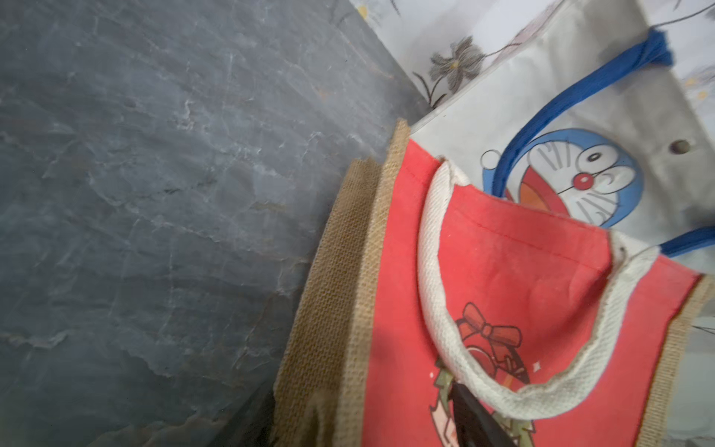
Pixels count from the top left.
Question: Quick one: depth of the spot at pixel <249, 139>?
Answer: It's 15.8 centimeters away.

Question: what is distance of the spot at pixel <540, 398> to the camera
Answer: About 12.9 centimeters from the camera.

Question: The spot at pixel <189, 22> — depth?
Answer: The depth is 15.2 centimeters.

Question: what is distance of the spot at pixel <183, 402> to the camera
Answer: 10.3 centimeters.

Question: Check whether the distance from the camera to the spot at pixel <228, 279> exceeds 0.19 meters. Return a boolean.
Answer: false

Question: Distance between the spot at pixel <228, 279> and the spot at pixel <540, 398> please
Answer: Close to 17.0 centimeters.

